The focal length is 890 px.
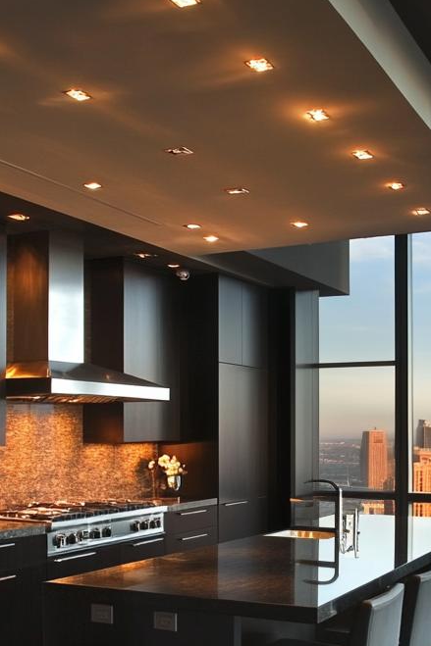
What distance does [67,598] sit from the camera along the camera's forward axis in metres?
3.34

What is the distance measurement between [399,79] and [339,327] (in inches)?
193

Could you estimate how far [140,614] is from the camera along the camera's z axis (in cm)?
316

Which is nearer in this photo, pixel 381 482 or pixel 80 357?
pixel 80 357

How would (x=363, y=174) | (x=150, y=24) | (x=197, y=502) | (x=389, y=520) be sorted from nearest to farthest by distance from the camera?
1. (x=150, y=24)
2. (x=363, y=174)
3. (x=389, y=520)
4. (x=197, y=502)

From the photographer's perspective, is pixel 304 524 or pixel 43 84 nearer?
pixel 43 84

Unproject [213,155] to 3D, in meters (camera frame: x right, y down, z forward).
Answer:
(0.00, -0.74, 4.12)

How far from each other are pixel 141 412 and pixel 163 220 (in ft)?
7.10

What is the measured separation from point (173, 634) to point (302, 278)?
5.10 metres

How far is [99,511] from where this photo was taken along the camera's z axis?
6036mm

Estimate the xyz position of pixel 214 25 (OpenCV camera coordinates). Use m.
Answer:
(0.00, -0.91, 2.87)

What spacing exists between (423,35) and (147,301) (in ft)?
12.4

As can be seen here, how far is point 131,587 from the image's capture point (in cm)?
317

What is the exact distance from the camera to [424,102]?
12.6 feet

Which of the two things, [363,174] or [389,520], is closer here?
[363,174]

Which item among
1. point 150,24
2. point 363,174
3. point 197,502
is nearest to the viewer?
point 150,24

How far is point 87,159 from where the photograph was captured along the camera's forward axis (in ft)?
13.9

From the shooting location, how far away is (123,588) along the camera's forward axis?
3.16m

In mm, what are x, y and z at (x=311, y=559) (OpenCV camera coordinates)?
(429, 1055, 3882)

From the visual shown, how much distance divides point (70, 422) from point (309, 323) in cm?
265

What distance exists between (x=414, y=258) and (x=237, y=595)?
527 cm

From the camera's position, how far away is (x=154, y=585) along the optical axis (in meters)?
3.22

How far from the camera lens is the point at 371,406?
7.91 meters
